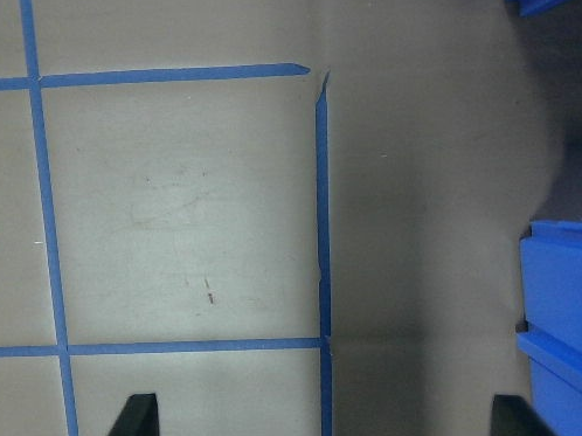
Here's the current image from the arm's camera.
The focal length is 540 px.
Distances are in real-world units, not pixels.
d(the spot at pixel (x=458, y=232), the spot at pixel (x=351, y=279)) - 10 cm
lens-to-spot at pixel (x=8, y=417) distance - 50 cm
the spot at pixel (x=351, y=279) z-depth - 48 cm
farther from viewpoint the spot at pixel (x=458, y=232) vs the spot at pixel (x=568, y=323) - the spot at pixel (x=458, y=232)
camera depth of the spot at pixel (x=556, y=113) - 46 cm
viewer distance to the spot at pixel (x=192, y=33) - 45 cm
